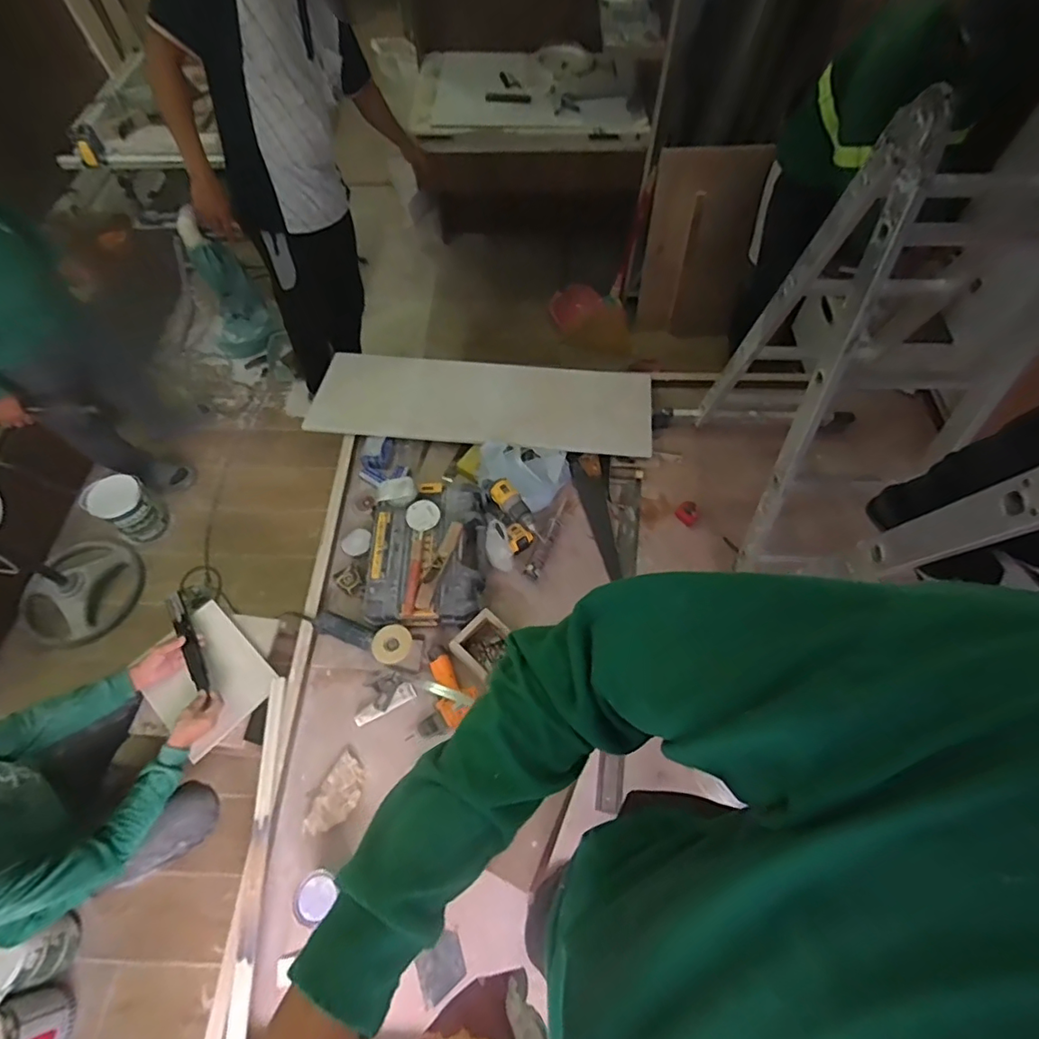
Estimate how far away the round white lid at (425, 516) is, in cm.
157.3
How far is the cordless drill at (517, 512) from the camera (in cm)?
154.1
